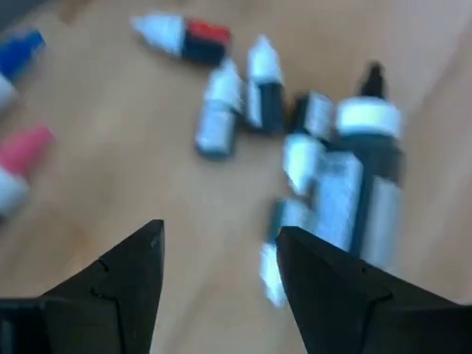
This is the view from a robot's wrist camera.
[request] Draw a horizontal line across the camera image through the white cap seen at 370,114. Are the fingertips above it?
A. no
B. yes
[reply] A. no
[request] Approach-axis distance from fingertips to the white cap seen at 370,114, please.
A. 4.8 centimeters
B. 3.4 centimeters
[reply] A. 4.8 centimeters
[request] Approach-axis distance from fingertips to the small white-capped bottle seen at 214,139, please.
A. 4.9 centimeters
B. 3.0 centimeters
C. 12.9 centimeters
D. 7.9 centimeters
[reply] A. 4.9 centimeters
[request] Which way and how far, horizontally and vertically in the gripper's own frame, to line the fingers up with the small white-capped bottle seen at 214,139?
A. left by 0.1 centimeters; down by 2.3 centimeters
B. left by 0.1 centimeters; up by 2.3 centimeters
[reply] B. left by 0.1 centimeters; up by 2.3 centimeters
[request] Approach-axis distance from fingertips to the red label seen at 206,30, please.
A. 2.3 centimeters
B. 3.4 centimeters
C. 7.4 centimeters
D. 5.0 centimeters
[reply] C. 7.4 centimeters
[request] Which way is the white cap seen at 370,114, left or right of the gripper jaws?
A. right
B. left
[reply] A. right
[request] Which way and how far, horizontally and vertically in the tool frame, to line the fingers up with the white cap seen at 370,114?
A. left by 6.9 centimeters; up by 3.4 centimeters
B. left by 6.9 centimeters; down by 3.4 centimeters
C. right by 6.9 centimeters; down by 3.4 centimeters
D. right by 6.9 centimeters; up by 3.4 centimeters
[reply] D. right by 6.9 centimeters; up by 3.4 centimeters
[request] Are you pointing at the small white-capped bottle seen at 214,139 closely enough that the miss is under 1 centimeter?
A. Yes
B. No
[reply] B. No
